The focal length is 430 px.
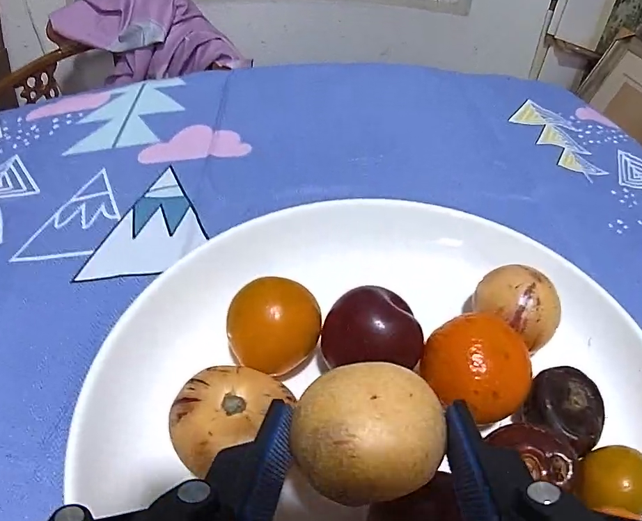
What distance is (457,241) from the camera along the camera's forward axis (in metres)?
0.22

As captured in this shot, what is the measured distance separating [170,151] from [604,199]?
0.37 meters

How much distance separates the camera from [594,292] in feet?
0.61

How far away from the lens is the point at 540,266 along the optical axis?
0.20 meters

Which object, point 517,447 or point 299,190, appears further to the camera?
point 299,190

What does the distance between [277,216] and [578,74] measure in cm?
151.1

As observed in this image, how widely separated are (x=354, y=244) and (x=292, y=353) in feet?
0.25

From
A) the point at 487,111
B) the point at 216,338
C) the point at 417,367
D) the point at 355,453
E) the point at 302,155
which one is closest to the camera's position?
the point at 355,453

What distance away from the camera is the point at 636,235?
0.29 m

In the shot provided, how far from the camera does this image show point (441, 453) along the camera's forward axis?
4.05 inches

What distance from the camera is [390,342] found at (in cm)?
15.3

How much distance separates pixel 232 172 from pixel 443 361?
205 millimetres

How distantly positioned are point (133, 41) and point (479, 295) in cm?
90.7

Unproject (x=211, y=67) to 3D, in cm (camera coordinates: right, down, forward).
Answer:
(-19.9, -34.4, 69.1)

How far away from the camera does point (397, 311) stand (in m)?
0.16

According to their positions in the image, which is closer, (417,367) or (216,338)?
(417,367)

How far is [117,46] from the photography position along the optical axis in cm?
78.7

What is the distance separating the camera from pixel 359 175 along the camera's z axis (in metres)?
0.30

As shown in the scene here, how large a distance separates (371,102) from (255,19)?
0.91 meters

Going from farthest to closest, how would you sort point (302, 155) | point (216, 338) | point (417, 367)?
point (302, 155) > point (216, 338) > point (417, 367)

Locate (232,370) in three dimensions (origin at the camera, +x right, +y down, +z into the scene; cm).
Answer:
(-3.1, 3.8, 14.4)

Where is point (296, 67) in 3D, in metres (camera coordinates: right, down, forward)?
(-0.030, -0.204, 0.420)

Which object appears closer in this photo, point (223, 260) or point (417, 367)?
point (417, 367)
